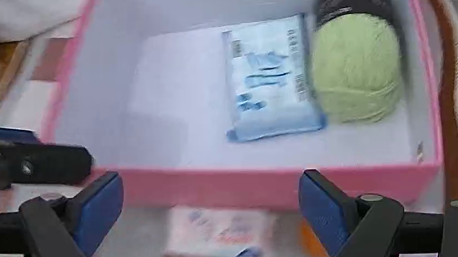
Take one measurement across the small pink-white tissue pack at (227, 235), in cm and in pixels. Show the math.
True size ≈ 9.0 cm
Opposite edges: (166, 232), (276, 238)
Apparent size = √((276 - 166)² + (238 - 232)²) = 110 px
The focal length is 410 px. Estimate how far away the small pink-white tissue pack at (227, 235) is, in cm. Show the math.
Depth = focal length × true size / apparent size = 410 × 9.0 / 110 = 33.5 cm
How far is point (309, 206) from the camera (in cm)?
11.6
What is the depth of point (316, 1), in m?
0.350
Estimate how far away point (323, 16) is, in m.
0.327
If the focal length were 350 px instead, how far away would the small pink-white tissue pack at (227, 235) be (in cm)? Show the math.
Depth = focal length × true size / apparent size = 350 × 9.0 / 110 = 28.6 cm
